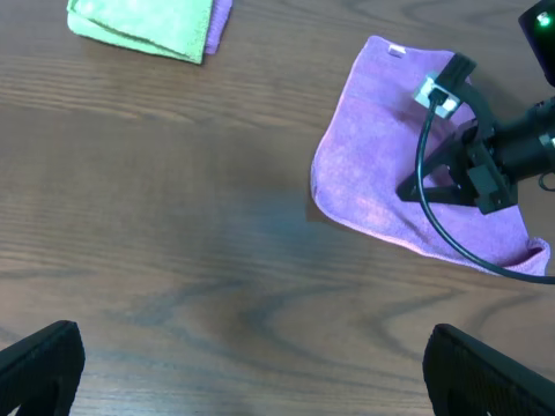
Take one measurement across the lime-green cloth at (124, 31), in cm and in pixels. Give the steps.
Real span ≈ 16.4 cm
Opposite edges: (73, 31), (206, 31)
Span in the image = 206 − 73 = 133 px
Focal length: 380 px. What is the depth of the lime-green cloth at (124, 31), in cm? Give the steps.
Distance from the camera = focal length × real span / span in the image = 380 × 16.4 / 133 = 46.9 cm
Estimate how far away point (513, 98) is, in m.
0.50
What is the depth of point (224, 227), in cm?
37.7
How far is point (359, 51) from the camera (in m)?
0.51
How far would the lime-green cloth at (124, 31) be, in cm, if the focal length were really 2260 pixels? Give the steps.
Distance from the camera = focal length × real span / span in the image = 2260 × 16.4 / 133 = 278.7 cm
